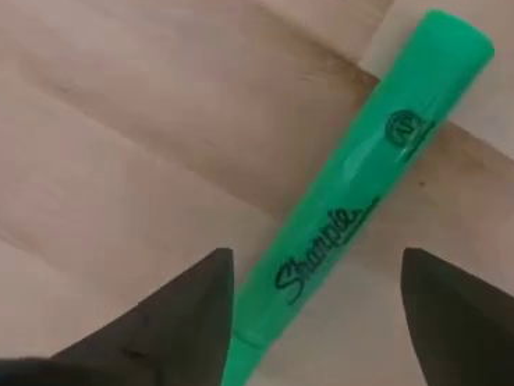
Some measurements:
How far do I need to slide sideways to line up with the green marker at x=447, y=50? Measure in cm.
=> 2.8 centimeters to the right.
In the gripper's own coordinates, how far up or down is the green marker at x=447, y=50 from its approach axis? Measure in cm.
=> 4.9 centimeters up.
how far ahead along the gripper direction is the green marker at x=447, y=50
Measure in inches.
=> 0.4 inches.
